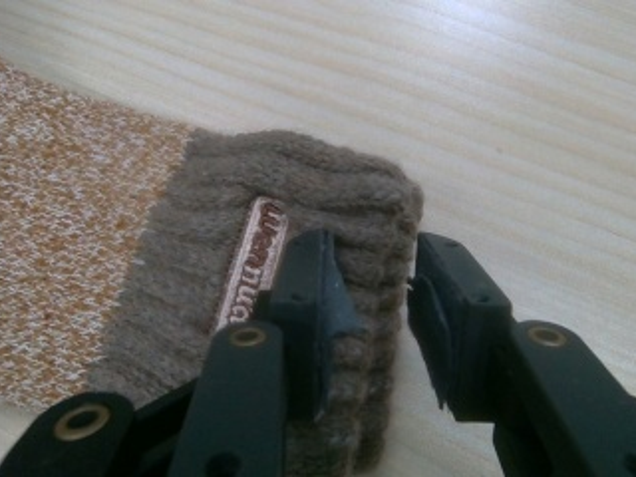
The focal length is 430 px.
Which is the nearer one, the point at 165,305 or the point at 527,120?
the point at 165,305

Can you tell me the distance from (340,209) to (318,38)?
0.101 m

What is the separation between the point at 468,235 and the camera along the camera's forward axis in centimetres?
14.5

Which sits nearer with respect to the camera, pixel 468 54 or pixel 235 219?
pixel 235 219

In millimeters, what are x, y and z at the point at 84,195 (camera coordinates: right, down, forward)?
(-78, -14, 147)

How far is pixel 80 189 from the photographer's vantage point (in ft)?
0.492

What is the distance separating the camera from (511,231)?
0.475 ft

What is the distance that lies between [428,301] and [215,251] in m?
0.066

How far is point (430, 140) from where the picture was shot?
157 mm

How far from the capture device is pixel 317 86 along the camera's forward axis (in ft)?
0.543

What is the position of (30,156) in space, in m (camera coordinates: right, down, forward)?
(-0.102, -0.029, 0.156)

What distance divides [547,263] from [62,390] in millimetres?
151

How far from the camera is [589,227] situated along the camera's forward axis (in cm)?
14.3

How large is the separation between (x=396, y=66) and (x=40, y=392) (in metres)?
0.164

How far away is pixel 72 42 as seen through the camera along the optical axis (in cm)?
17.6

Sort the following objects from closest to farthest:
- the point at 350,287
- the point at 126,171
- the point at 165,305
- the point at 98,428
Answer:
the point at 98,428, the point at 350,287, the point at 165,305, the point at 126,171

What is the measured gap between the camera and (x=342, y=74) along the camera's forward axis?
0.547 feet

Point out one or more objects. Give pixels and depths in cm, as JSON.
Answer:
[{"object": "small woven label", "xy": [253, 263], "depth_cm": 11.4}, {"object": "grey-brown ribbed cuff", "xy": [309, 199], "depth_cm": 11.2}]
